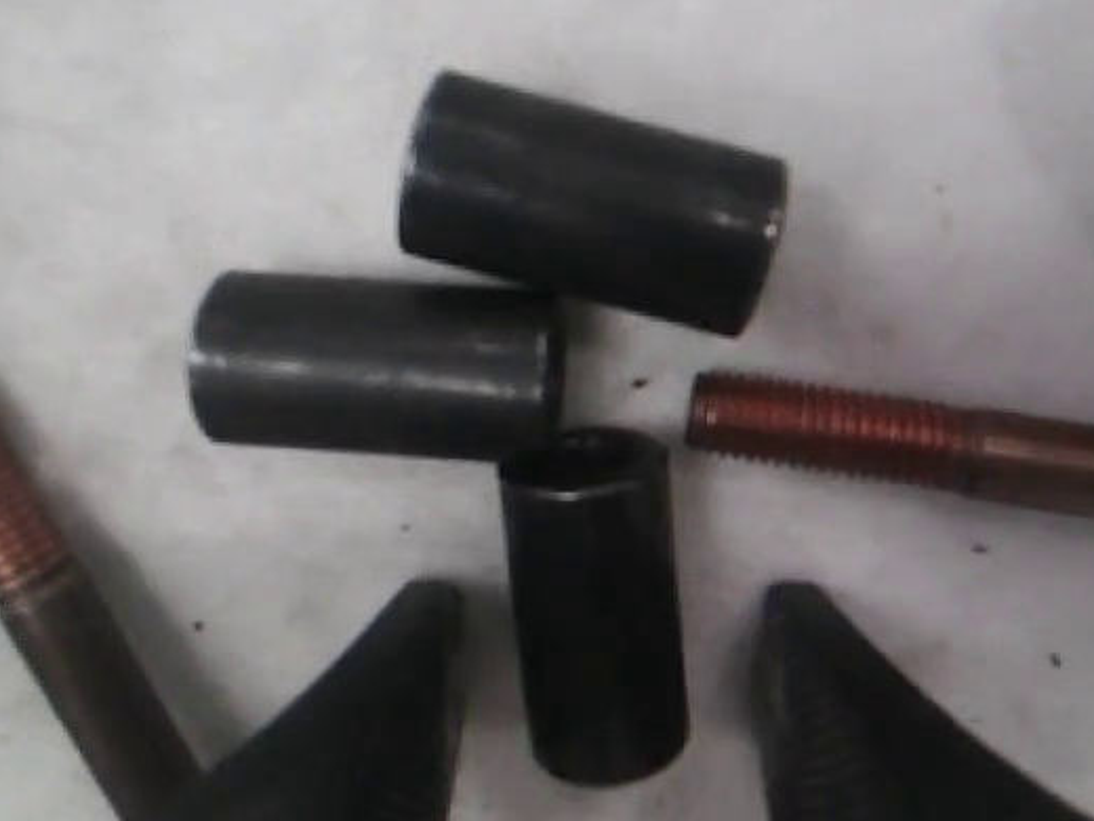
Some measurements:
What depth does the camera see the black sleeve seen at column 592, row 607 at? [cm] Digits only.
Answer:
10.3
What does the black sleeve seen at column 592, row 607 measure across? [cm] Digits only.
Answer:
1.7
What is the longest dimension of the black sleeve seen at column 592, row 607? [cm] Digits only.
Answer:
3.8
